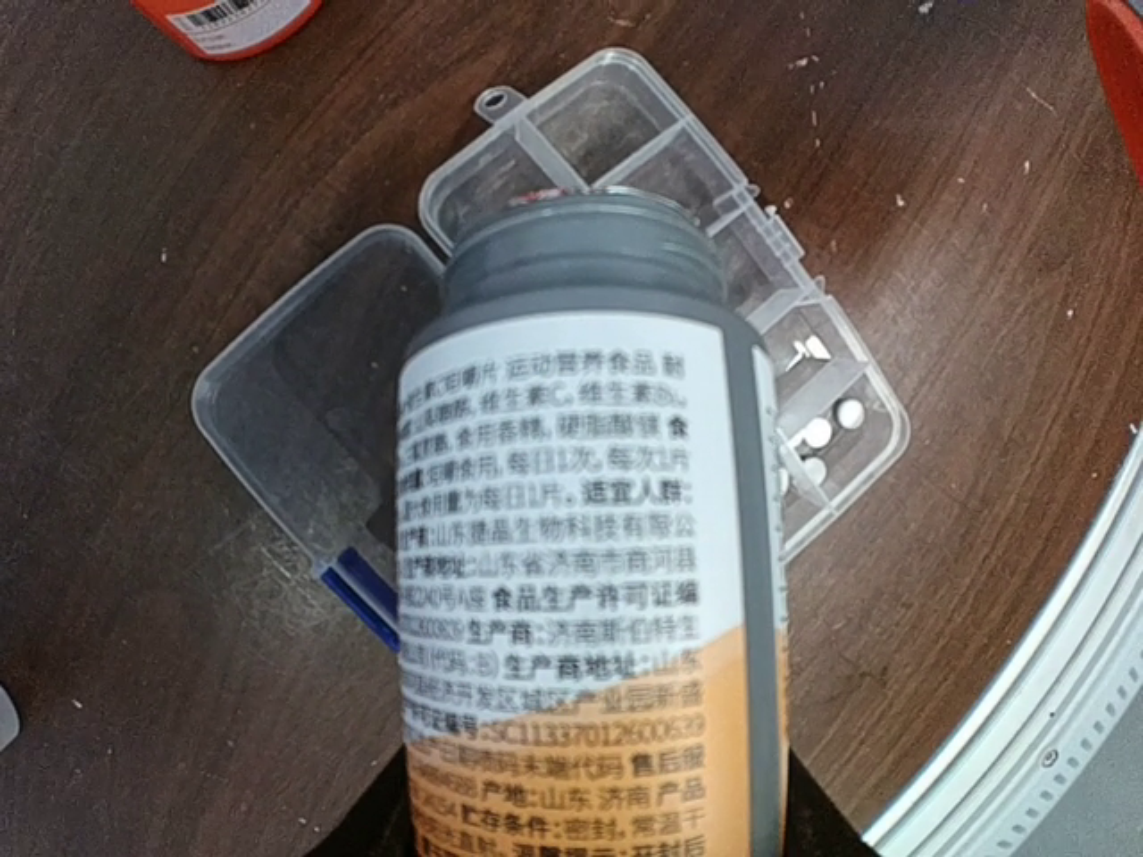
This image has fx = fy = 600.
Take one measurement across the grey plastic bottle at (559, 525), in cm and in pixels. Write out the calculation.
Physical span ≈ 4.3 cm
Edge pixels: (398, 528), (779, 523)
Span in the image = √((779 − 398)² + (528 − 523)²) = 381 px
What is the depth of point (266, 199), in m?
0.13
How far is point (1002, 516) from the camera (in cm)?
17.5
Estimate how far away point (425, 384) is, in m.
0.07
